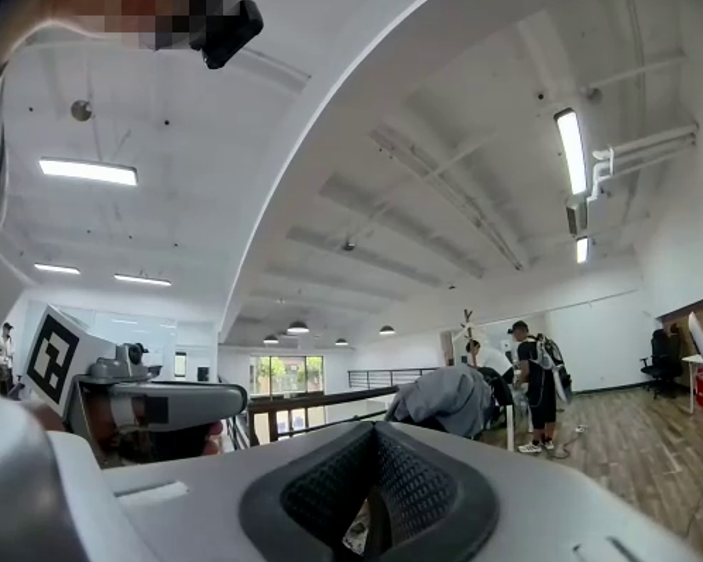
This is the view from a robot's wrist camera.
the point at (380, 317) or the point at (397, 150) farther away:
The point at (380, 317).
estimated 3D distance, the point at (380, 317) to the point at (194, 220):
6.31 meters.
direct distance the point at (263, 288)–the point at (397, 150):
5.09 meters.
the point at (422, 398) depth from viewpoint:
0.44 meters.
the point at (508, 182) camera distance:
2.46 meters.
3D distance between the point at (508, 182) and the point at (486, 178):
0.37 meters.
